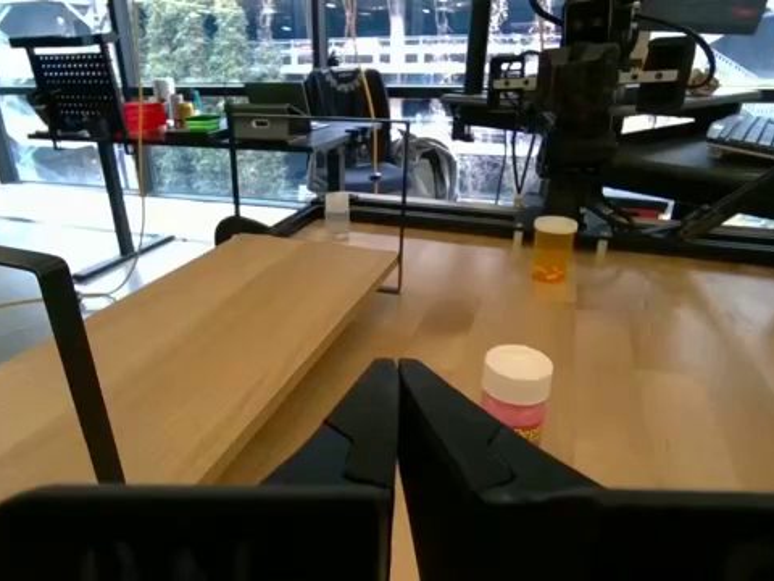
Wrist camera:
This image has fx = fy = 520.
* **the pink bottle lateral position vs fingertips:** right by 8.6 cm
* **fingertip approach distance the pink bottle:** 17.1 cm
